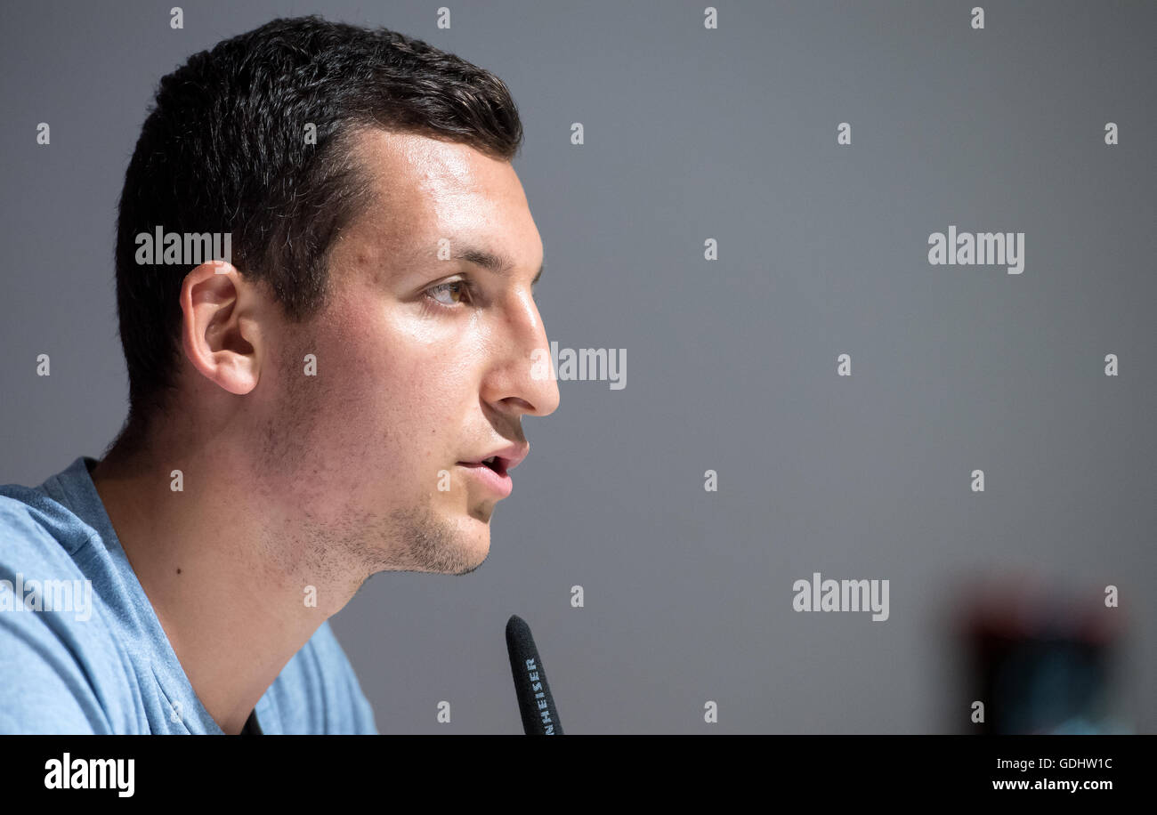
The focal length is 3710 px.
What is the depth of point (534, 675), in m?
1.528
